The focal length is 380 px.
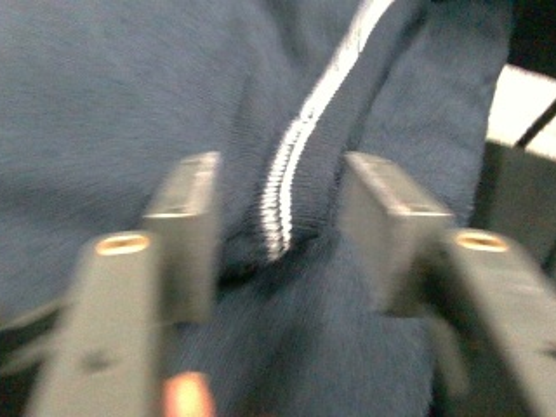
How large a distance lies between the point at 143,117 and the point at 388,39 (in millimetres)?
117

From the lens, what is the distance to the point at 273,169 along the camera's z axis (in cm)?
12.5

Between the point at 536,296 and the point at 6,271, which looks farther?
the point at 6,271

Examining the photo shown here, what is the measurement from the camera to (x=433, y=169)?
15.2 centimetres

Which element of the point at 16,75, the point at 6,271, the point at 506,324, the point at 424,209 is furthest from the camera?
the point at 16,75

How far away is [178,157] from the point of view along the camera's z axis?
0.132 meters

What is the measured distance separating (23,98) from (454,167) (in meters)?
0.169

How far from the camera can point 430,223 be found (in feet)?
0.259

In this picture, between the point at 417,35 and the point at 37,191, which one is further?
the point at 417,35

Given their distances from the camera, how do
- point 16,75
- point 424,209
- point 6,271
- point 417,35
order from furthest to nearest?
point 417,35, point 16,75, point 6,271, point 424,209

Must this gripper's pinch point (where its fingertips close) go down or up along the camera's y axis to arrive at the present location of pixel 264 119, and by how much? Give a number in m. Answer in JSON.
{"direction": "up", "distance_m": 0.029}

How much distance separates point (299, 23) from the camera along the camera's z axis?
17.6 centimetres

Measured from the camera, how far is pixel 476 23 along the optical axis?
0.657 ft

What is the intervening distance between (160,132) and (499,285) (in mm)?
116

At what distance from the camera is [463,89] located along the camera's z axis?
17.9 cm

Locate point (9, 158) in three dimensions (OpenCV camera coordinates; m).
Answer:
(-0.092, -0.017, 0.124)

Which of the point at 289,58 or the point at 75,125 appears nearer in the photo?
the point at 75,125

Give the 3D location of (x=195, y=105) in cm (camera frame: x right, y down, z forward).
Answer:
(-3.2, -4.0, 14.6)

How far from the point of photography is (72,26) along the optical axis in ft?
0.522

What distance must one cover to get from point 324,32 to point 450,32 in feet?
0.234

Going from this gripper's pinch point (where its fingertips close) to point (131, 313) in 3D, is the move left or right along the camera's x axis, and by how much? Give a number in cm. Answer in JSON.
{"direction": "left", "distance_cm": 2.3}

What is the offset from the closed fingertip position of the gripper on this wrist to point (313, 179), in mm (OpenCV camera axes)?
(11, -5, 17)

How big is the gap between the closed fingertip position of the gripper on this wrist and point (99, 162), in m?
0.065

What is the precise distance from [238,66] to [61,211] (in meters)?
0.091

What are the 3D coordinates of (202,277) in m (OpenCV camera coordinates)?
(-0.017, 0.015, 0.082)

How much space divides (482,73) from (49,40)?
0.198 metres

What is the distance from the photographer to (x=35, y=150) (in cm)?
12.5
